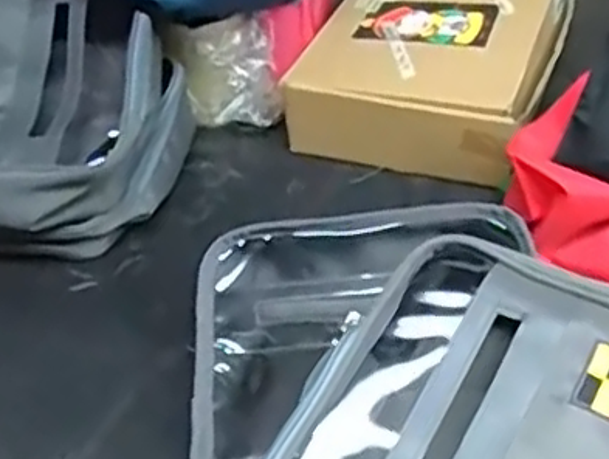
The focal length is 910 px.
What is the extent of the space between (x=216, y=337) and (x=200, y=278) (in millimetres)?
45

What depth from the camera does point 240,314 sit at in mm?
603

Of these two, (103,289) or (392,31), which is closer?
(103,289)

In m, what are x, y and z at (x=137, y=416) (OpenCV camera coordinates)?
(-0.112, 0.125, 0.612)

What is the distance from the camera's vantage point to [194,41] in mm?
836

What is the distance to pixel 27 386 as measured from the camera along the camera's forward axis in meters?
0.629

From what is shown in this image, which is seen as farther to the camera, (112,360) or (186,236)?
(186,236)

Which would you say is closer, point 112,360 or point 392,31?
point 112,360

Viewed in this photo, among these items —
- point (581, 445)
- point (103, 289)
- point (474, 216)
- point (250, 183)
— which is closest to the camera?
point (581, 445)

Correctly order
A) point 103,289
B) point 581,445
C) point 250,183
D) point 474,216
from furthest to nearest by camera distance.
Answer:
point 250,183 → point 103,289 → point 474,216 → point 581,445

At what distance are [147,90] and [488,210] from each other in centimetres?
29.5

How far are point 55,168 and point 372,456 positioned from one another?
0.363 m

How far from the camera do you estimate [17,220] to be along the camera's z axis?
0.677 metres

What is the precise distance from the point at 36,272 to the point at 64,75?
164 millimetres

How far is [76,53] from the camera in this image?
768mm

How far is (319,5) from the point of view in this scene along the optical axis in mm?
922

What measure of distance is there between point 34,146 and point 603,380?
464 mm

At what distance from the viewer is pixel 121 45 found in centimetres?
77.9

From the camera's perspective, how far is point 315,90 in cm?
79.3

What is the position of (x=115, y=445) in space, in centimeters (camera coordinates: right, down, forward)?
(-12.2, 14.0, 58.9)

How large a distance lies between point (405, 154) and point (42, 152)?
308 millimetres

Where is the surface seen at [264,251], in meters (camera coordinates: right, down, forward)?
(-0.028, 0.016, 0.636)

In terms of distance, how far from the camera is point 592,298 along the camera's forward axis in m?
0.429
